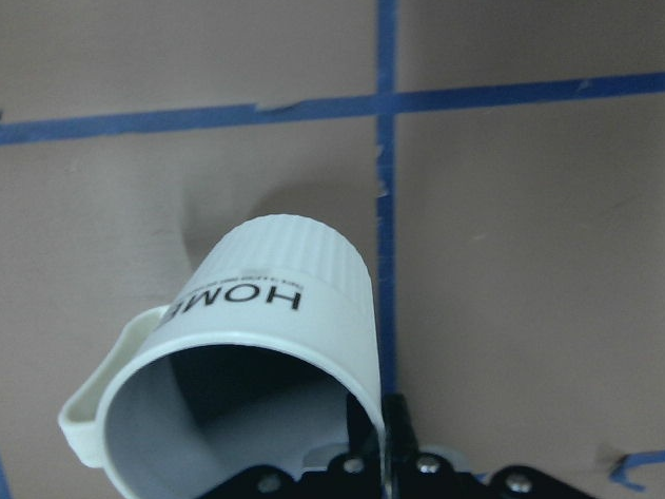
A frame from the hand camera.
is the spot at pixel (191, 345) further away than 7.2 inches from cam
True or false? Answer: False.
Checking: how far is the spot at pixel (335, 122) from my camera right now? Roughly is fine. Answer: About 10 inches.
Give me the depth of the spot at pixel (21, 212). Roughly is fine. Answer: About 10 inches.
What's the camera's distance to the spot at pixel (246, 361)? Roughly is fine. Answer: About 9 inches.
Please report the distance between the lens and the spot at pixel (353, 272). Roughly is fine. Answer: About 7 inches.
